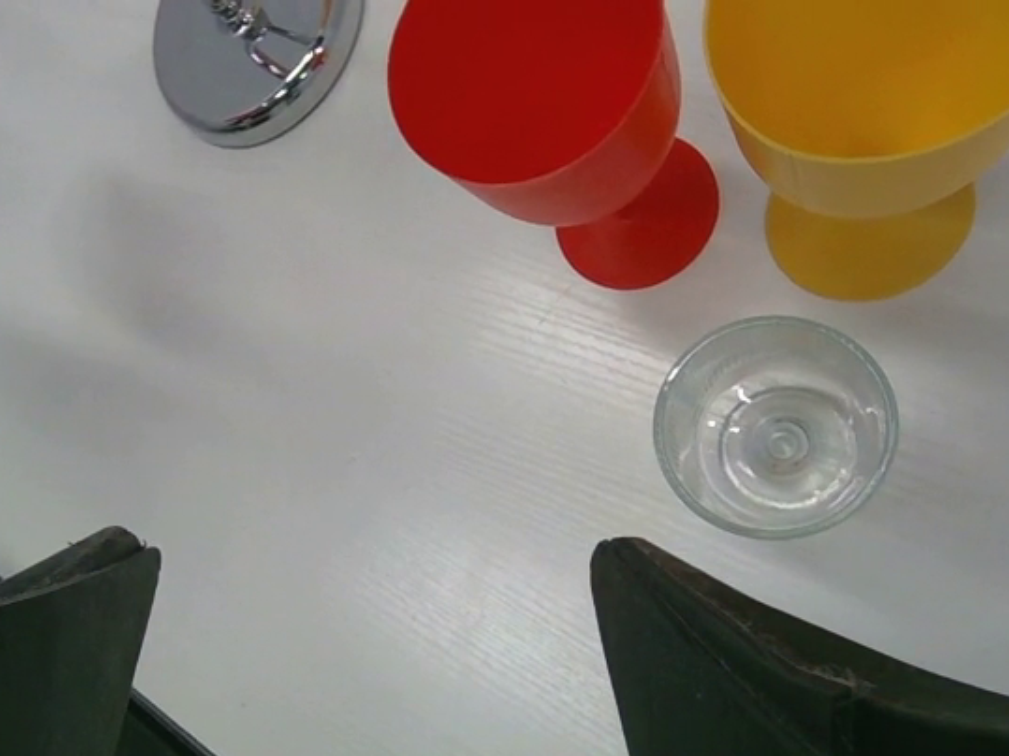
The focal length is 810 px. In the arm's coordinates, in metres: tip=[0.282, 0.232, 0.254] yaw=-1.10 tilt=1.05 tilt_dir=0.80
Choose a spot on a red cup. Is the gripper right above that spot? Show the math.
Red cup: pixel (620, 178)
Going straight down, the gripper lands at: (650, 529)
Error right in the picture ≈ 0.021 m (measured in the arm's xy plane; from this camera angle, the point appears left of the landing spot)
Error up in the picture ≈ 0.108 m
Picture right, in the arm's axes = (cos(yaw), sin(yaw)) = (cos(-1.10), sin(-1.10)) = (0.454, -0.891)
Picture up, in the arm's axes = (-sin(yaw), cos(yaw)) = (0.891, 0.454)
Move = error right × picture right + error up × picture up = 0.021 × (0.454, -0.891) + 0.108 × (0.891, 0.454) = (0.106, 0.030) m
Target = tip + move = (0.282, 0.232) + (0.106, 0.030) = (0.388, 0.262) m
Distance to move = √(0.106² + 0.030²) = 0.110 m
Lined up (within 0.02 m)? 0.110 ≥ 0.02, so no
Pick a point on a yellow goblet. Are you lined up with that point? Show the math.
Yellow goblet: pixel (884, 92)
Going straight down, the gripper lands at: (650, 529)
Error right in the picture ≈ 0.094 m
Error up in the picture ≈ 0.144 m
Picture right, in the arm's axes = (cos(yaw), sin(yaw)) = (cos(-1.10), sin(-1.10)) = (0.454, -0.891)
Picture up, in the arm's axes = (-sin(yaw), cos(yaw)) = (0.891, 0.454)
Move = error right × picture right + error up × picture up = 0.094 × (0.454, -0.891) + 0.144 × (0.891, 0.454) = (0.171, -0.018) m
Target = tip + move = (0.282, 0.232) + (0.171, -0.018) = (0.453, 0.214) m
Distance to move = √(0.171² + (-0.018)²) = 0.172 m
Lined up (within 0.02 m)? 0.172 ≥ 0.02, so no
